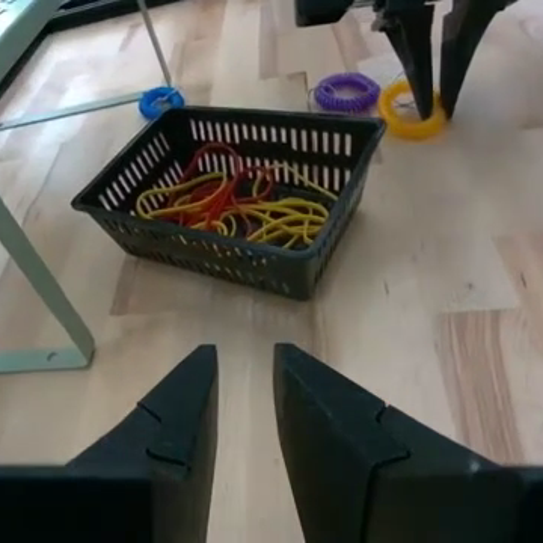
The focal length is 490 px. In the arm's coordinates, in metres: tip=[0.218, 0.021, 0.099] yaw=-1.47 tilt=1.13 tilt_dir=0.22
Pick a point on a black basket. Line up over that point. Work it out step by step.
Black basket: pixel (234, 196)
Where the gripper would land: (305, 523)
Error right in the image ≈ -0.016 m
Error up in the image ≈ 0.202 m
Image right, in the arm's axes = (cos(yaw), sin(yaw)) = (cos(-1.47), sin(-1.47)) = (0.101, -0.995)
Image up, in the arm's axes = (-sin(yaw), cos(yaw)) = (0.995, 0.101)
Move = error right · image right + error up · image up = -0.016 · (0.101, -0.995) + 0.202 · (0.995, 0.101) = (0.199, 0.036) m
Goal = tip + move = (0.218, 0.021) + (0.199, 0.036) = (0.417, 0.057) m
Length of the move = √(0.199² + 0.036²) = 0.202 m
Lined up already (within 0.02 m)? 0.202 ≥ 0.02, so no
